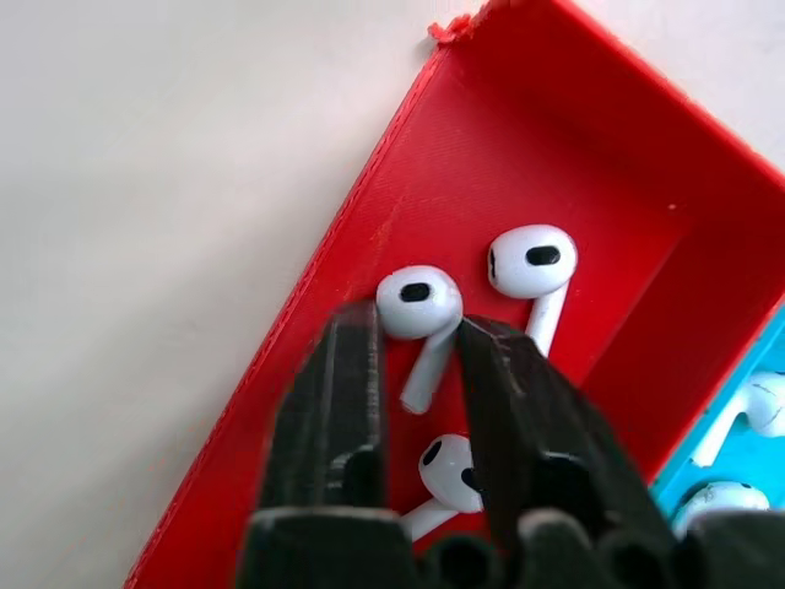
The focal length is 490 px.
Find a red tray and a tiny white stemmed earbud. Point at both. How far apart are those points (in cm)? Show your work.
Red tray: at (532, 122), depth ~ 10.8 cm
Tiny white stemmed earbud: at (445, 463), depth ~ 10.9 cm
Gap across the image ~ 7.9 cm
Depth gap = 10.9 - 10.8 = 0.1 cm
Straight-line distance = sqrt(gap across the image**2 + depth gap**2) = sqrt(7.9**2 + 0.1**2) = 7.9 cm
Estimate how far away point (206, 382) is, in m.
0.11
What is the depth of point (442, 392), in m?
0.11
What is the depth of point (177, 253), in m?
0.10
